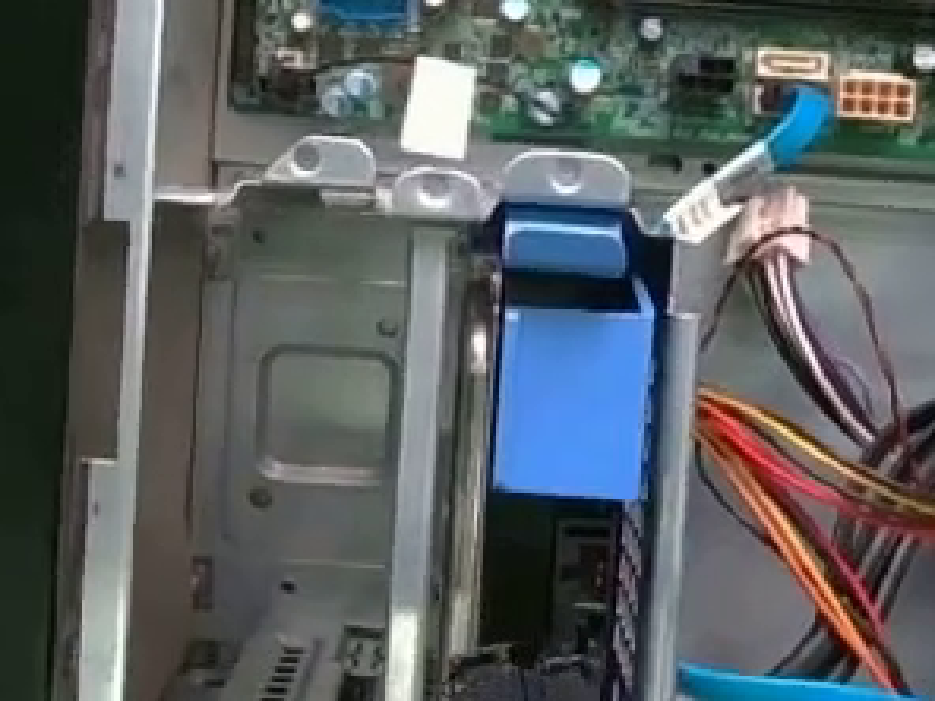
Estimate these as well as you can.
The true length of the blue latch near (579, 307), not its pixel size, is 4.1 cm.
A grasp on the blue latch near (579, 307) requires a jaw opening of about 2.1 cm.
